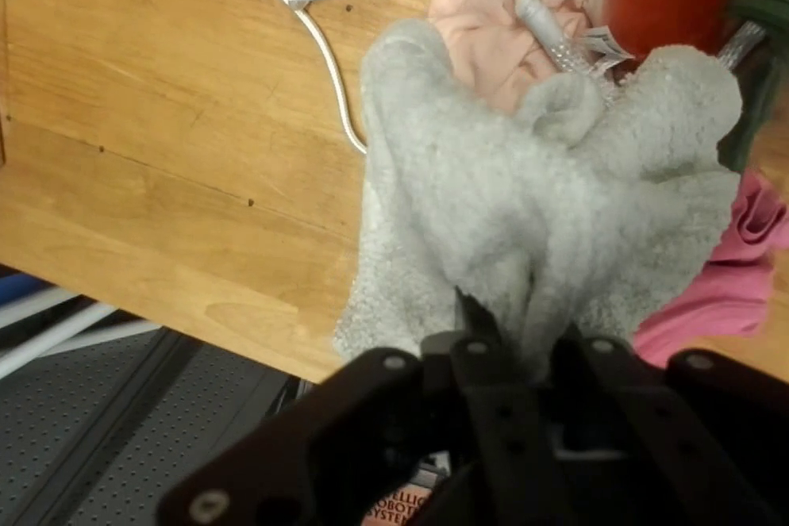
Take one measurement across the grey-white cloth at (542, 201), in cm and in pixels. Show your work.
Real span ≈ 8.1 cm
Edges: (526, 367), (555, 76)
Span in pixels = √((555 − 526)² + (367 − 76)²) = 292 px
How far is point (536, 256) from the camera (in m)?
0.148
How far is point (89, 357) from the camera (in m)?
1.236
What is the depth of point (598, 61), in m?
0.328
